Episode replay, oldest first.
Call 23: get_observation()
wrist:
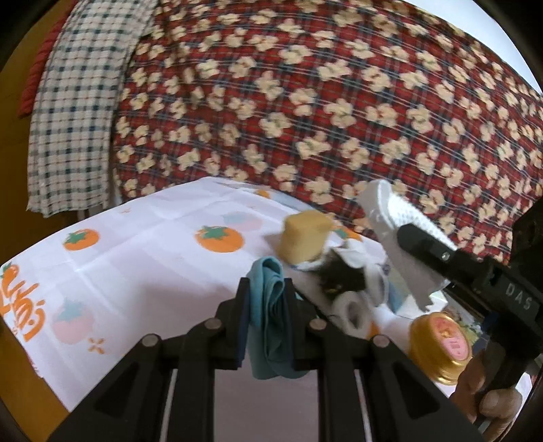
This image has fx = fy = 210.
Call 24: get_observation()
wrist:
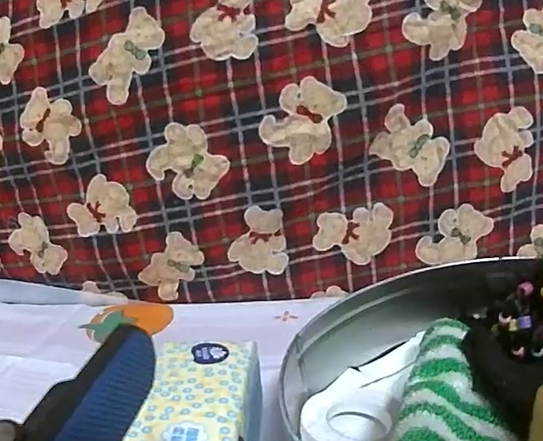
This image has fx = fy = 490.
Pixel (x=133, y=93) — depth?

42.2 cm.

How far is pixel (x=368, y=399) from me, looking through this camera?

29.2 cm.

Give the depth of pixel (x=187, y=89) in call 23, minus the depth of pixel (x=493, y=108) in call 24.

11.3 cm.

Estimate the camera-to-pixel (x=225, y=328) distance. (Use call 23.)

7.8 cm.

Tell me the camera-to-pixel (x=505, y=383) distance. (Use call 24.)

20.7 cm.

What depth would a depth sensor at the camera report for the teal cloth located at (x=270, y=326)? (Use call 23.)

10.3 cm.

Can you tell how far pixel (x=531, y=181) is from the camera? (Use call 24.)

41.9 cm.

